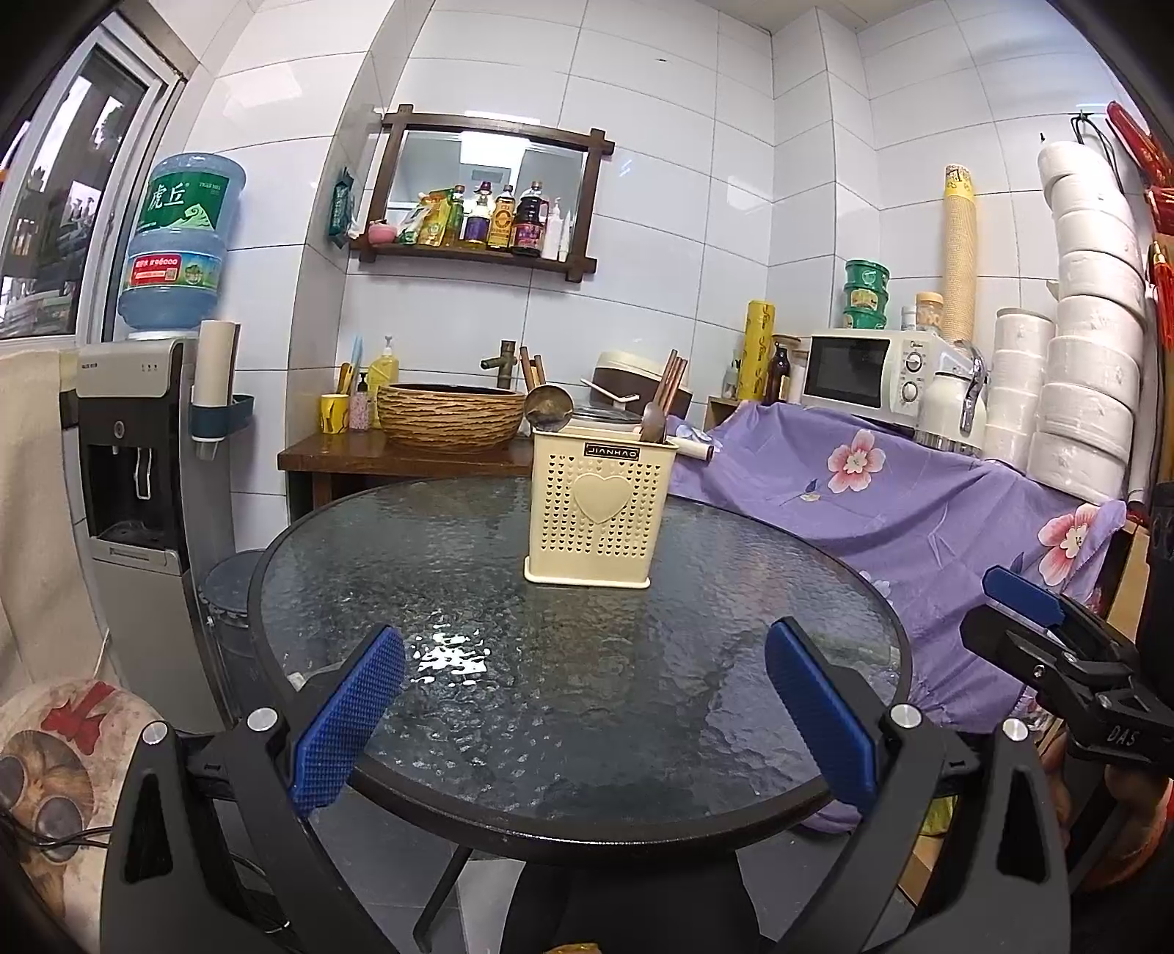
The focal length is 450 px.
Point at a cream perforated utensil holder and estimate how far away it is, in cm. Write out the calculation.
Location: (597, 507)
Endpoints: (531, 503), (662, 512)
Size in pixels = √((662 − 531)² + (512 − 503)²) = 131 px
Actual size ≈ 13.1 cm
Distance from the camera = focal length × actual size ÷ size in pixels = 450 × 13.1 ÷ 131 = 45.0 cm
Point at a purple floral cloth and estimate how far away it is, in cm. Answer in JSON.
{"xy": [916, 514], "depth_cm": 69.9}
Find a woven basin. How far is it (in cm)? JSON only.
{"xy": [448, 415], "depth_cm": 94.9}
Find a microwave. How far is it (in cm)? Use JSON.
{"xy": [865, 371], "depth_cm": 99.8}
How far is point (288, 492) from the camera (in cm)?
91.1
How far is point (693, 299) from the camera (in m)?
1.470
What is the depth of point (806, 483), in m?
1.013
